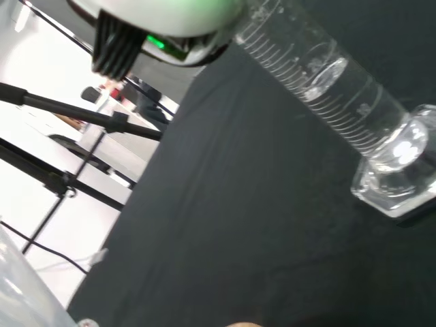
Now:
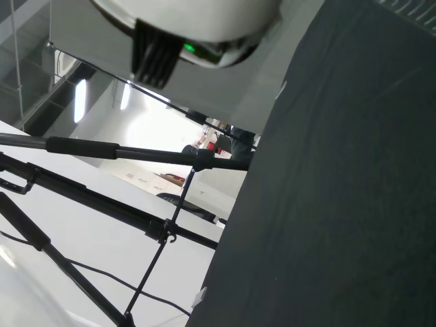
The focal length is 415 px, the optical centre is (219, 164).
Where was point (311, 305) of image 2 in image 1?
[213, 287]
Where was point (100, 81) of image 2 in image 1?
out of view
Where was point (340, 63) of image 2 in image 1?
[263, 70]
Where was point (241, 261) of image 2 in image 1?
[148, 233]
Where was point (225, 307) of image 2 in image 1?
[128, 272]
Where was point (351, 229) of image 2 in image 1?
[254, 232]
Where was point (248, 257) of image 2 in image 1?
[156, 231]
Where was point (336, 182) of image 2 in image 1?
[246, 187]
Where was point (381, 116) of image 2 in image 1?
[290, 141]
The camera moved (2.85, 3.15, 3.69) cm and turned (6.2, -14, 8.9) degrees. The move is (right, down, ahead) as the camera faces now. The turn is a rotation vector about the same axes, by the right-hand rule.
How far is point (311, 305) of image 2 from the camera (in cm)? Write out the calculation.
Same point in image 1: (213, 287)
Lens distortion: small
Corrected for the turn = (213, 287) rotated by (-6.2, 14, -8.9) degrees = (342, 334)
Shift in x = 342 - 311 = 31 px
Pixels from centre = 342 - 219 = 123 px
Depth = (focal length · move right - pixels from centre · move ahead) / shift = (415 · 2.85 - 123 · 3.69) / 31 = (1182.75 - 453.87) / 31 = 728.88 / 31 = 23.5 cm
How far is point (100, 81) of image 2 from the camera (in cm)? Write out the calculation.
Same point in image 1: out of view, so can't triangulate
Depth by eye ≈ 736.0 cm
